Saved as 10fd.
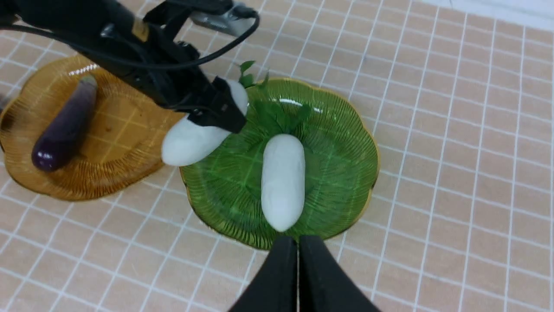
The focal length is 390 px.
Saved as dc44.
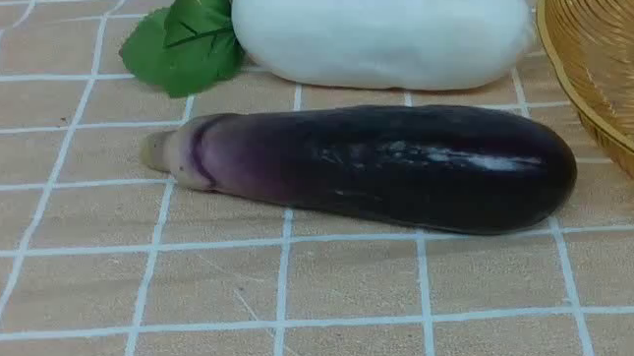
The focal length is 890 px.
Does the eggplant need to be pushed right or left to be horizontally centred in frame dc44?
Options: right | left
left

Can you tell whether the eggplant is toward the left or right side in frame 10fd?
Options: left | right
left

